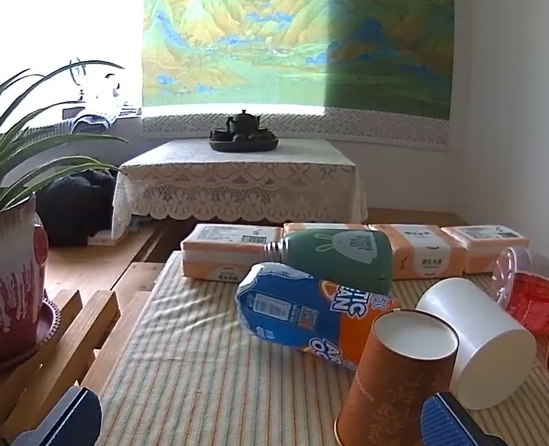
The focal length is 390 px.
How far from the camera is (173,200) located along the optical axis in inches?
44.53

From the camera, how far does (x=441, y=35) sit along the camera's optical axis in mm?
1591

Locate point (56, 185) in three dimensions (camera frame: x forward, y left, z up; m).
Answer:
(1.276, 0.793, 0.160)

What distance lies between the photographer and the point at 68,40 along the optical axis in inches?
64.80

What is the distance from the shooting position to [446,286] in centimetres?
29.6

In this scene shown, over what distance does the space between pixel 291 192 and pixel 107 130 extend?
111.0 cm

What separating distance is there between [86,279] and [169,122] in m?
0.899

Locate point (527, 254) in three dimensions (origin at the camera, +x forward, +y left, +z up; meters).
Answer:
(0.330, -0.252, -0.023)

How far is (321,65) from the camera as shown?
1654 mm

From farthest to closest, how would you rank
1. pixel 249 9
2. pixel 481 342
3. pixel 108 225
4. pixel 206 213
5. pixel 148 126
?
1. pixel 148 126
2. pixel 249 9
3. pixel 108 225
4. pixel 206 213
5. pixel 481 342

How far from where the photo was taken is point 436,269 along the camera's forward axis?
1.470 ft

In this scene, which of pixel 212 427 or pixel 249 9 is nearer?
pixel 212 427

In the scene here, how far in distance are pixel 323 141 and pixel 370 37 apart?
550 mm

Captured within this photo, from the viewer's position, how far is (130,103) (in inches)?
67.56

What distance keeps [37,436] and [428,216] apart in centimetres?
188.2

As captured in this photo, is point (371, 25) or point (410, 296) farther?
point (371, 25)

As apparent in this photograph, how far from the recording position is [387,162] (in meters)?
1.792

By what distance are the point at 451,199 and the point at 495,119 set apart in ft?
1.675

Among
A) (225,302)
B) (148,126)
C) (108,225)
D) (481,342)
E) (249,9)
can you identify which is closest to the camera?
(481,342)

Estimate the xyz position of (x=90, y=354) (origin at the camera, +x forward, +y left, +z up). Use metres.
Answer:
(0.346, 0.186, -0.128)

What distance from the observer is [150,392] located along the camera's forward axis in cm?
25.6

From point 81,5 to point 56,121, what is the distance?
2.047 feet
